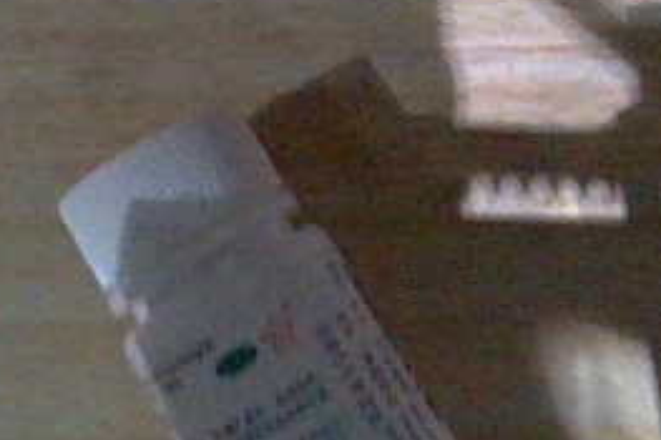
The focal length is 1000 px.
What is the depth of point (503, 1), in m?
0.14
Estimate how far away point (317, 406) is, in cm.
10.6
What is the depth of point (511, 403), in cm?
13.2
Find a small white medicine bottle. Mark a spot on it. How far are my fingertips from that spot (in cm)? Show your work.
Where the fingertips would meet: pixel (375, 320), depth ≈ 10.0 cm
Small white medicine bottle: pixel (262, 360), depth ≈ 10.7 cm
Forward = object depth - fingertip depth = 10.7 - 10.0 = 0.7 cm
Right of the fingertips ≈ -1.2 cm
Down from the fingertips ≈ 0.6 cm
Distance = √(forward² + right² + down²) = √(0.7² + (-1.2)² + 0.6²) = 1.5 cm
